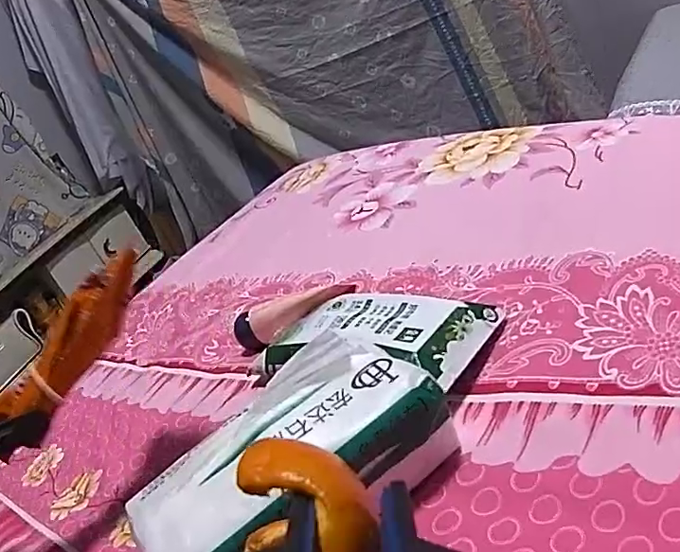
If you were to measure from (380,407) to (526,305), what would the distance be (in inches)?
5.93

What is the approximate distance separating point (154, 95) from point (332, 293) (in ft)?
6.452

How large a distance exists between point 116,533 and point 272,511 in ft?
0.550

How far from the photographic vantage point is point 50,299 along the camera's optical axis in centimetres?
235.1

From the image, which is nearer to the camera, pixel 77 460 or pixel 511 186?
pixel 77 460

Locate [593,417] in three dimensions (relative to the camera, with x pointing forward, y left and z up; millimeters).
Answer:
(255, -122, -65)

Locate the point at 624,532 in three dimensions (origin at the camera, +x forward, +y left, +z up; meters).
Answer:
(0.196, -0.115, -0.099)

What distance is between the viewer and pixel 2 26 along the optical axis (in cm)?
229.6

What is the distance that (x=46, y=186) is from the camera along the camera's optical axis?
2445 millimetres

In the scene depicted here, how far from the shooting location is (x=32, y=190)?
238.8cm

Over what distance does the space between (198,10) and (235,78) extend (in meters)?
0.275

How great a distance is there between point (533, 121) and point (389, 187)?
99.5 centimetres

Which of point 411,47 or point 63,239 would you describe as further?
point 63,239

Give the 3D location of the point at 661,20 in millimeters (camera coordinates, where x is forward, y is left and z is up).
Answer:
(1364, -896, 765)

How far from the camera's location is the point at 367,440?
251mm

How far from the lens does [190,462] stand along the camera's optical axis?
0.883ft

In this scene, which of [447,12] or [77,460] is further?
[447,12]

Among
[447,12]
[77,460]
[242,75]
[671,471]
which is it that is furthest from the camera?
[242,75]

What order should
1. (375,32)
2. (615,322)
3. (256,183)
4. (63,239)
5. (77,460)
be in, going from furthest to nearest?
1. (63,239)
2. (256,183)
3. (375,32)
4. (77,460)
5. (615,322)

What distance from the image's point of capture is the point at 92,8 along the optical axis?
200.9 cm

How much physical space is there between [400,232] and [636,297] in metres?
0.256

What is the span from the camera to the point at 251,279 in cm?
58.4

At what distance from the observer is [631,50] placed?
1.645 metres
